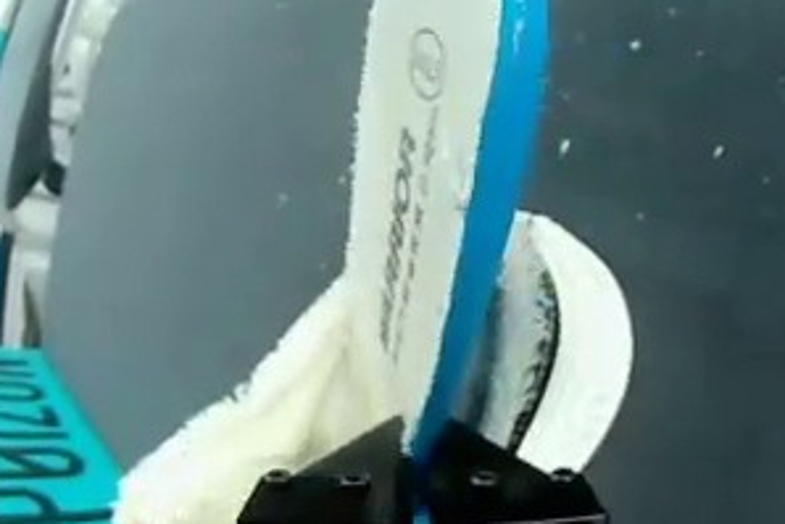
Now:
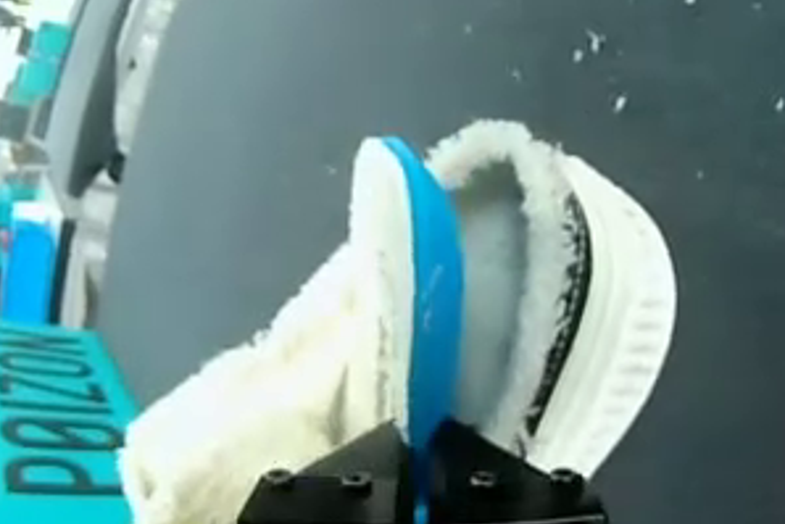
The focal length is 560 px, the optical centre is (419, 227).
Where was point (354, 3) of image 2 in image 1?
[298, 30]
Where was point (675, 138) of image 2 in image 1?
[619, 182]
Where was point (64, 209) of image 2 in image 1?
[1, 221]
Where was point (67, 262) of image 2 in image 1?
[6, 276]
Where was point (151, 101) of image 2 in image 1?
[89, 111]
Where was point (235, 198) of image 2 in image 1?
[182, 223]
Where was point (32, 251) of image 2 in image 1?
out of view
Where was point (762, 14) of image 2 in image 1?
[705, 63]
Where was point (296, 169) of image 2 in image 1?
[244, 197]
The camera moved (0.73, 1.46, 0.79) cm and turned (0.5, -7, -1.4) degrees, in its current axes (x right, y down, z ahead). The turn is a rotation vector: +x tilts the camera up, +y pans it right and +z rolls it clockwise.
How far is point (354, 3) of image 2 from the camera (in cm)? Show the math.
In image 1: (298, 30)
Lens distortion: too large to triangulate
Estimated depth ≈ 27.9 cm
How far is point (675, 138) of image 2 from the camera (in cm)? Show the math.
In image 1: (619, 182)
Lens distortion: too large to triangulate
Estimated depth ≈ 14.5 cm
